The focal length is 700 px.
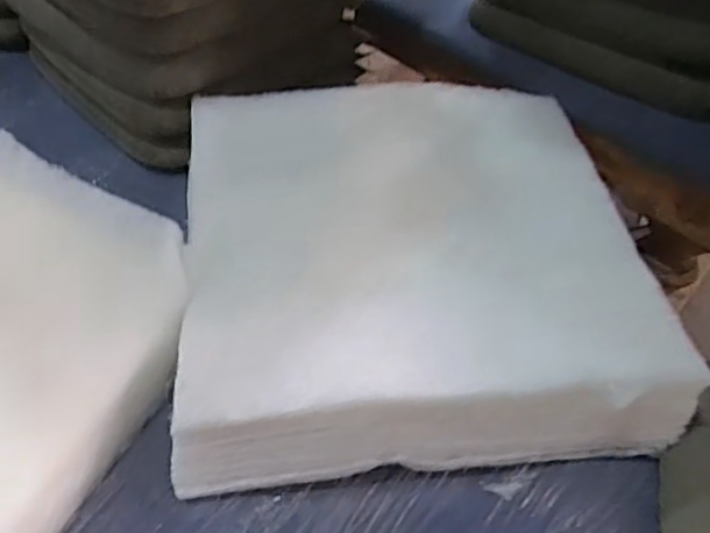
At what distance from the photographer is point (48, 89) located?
116.4cm

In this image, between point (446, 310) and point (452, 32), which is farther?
point (452, 32)

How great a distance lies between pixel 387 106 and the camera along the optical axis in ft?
3.277

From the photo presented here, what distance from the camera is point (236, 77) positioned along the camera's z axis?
0.976 m

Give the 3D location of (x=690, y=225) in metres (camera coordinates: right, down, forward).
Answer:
(0.519, -0.070, 1.095)

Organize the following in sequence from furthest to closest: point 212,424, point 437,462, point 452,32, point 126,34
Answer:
1. point 452,32
2. point 126,34
3. point 437,462
4. point 212,424

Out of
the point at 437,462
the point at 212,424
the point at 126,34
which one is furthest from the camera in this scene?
the point at 126,34

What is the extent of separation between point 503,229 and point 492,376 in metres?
0.186

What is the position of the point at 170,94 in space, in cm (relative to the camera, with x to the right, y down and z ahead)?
(-25.2, -23.7, 92.6)

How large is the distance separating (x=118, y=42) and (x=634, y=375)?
746 millimetres

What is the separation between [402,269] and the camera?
32.20 inches

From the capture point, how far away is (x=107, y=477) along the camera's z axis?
74.8 centimetres

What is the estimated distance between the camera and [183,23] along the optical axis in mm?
878

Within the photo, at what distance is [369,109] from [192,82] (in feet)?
0.837

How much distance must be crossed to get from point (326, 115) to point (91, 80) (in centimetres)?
36.3

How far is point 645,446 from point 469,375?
203 mm

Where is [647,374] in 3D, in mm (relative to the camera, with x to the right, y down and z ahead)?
(299, 105, 743)

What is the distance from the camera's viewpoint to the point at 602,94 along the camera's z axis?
1.081 metres

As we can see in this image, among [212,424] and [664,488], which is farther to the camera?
[664,488]

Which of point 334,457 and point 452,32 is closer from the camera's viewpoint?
point 334,457

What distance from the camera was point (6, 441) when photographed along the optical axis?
0.680 meters

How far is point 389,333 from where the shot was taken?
2.548 feet

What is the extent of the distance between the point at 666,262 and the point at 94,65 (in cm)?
96.9
